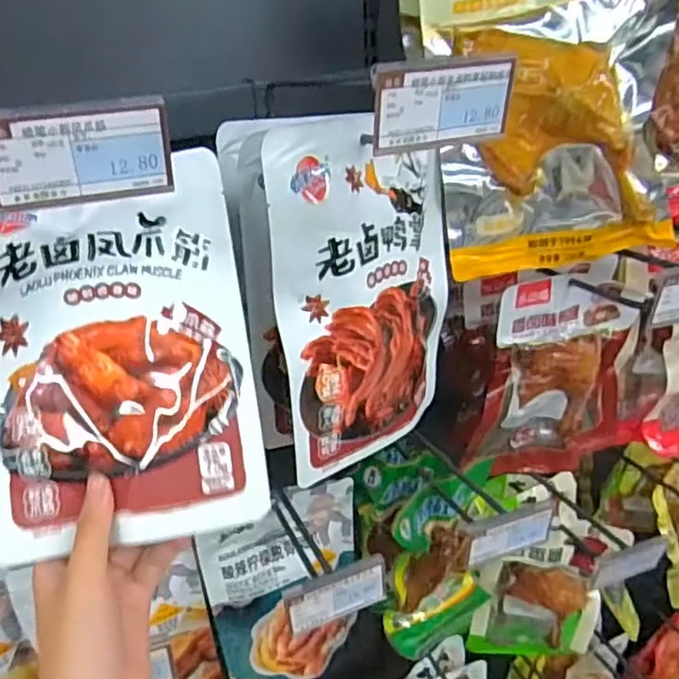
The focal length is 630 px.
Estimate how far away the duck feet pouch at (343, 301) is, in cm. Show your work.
Endpoints: (345, 115), (375, 454)
True size ~ 25.1 cm
Size in the image = sqrt((375 - 345)**2 + (454 - 115)**2) = 340 px
Distance from the camera = focal length * true size / size in the image = 630 * 25.1 / 340 = 46.5 cm
